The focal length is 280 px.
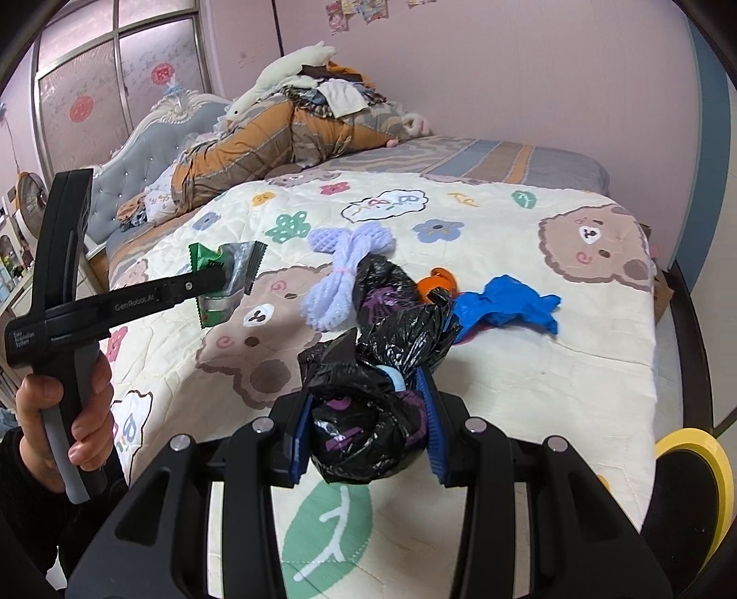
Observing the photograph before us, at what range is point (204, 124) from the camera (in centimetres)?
139.2

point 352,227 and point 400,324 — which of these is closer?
point 400,324

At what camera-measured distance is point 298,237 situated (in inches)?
19.45

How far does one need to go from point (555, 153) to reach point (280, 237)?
135.7cm

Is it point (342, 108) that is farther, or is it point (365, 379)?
point (342, 108)

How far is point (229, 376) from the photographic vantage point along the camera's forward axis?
0.24 meters

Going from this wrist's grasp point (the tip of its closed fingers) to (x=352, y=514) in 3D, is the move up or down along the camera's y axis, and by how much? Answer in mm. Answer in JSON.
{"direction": "down", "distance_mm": 104}

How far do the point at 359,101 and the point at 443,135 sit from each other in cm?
62.5

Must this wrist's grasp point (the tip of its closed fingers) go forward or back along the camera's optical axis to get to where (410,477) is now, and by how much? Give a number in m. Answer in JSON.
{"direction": "forward", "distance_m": 0.036}

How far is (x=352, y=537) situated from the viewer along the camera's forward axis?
5.19 inches

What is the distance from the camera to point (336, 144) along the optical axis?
4.003 ft

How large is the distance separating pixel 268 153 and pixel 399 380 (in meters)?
1.28

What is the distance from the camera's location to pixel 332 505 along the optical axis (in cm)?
15.1

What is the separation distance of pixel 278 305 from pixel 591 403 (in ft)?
1.16

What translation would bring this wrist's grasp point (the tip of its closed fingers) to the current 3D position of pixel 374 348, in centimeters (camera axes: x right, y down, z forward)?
(0.1, -1.3, 0.3)

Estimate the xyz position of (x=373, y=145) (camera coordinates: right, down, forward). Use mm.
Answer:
(19, -794, 1312)

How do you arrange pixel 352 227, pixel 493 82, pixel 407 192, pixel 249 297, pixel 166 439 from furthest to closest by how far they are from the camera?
pixel 493 82 > pixel 407 192 > pixel 352 227 > pixel 249 297 > pixel 166 439

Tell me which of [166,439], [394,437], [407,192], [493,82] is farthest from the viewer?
[493,82]

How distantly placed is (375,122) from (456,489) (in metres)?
1.48

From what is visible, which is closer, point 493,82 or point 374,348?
point 374,348

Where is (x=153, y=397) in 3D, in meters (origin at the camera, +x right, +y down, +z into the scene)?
(-0.237, 0.107, 0.228)

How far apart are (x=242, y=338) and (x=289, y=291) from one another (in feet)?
0.31

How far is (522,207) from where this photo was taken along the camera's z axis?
1.523 feet

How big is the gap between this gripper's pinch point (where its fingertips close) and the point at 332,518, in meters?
0.11

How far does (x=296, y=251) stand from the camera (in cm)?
44.7

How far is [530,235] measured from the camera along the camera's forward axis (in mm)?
345

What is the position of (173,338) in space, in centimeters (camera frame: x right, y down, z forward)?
(-26.2, 5.2, 30.8)
